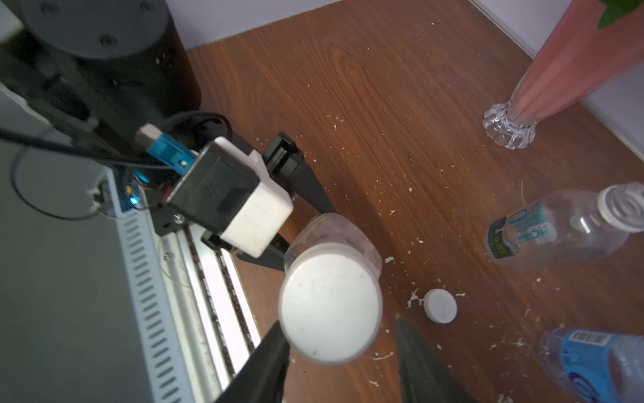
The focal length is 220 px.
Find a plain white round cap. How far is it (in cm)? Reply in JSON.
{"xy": [329, 308], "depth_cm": 7.9}
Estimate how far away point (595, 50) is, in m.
0.247
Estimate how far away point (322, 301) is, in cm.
7.9
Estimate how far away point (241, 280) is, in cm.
31.3
